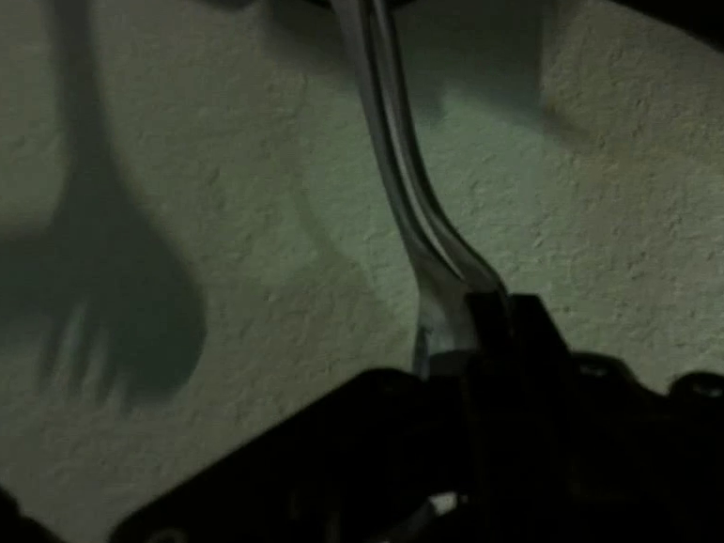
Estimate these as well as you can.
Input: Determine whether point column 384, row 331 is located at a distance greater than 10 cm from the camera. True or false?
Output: True.
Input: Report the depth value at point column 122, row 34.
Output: 27.3 cm or so.
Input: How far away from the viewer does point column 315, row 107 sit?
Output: I'd say 27.9 cm.
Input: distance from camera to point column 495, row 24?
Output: Maybe 32.4 cm.
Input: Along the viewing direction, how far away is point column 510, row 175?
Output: Maybe 28.8 cm.
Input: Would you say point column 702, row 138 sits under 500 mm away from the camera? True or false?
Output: True.
